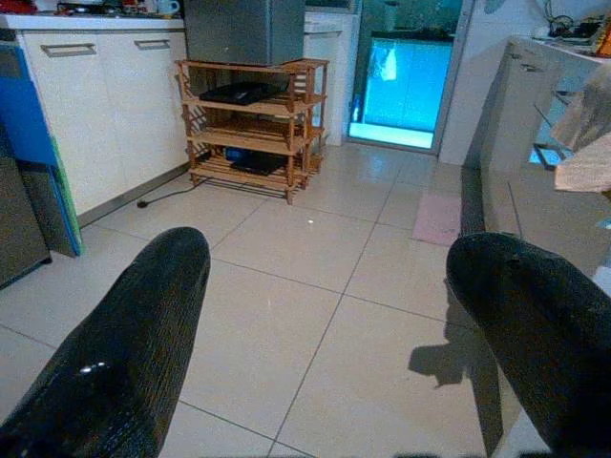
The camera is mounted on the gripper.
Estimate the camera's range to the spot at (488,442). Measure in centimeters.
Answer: 86.3 cm
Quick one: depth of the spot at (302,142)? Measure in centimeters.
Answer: 171.0 cm
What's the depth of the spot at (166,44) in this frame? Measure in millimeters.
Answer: 1617 mm
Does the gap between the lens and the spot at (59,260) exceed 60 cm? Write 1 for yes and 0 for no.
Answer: 1
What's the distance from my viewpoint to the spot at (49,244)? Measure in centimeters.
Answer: 137.4 cm
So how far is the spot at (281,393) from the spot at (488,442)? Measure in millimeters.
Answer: 472 mm
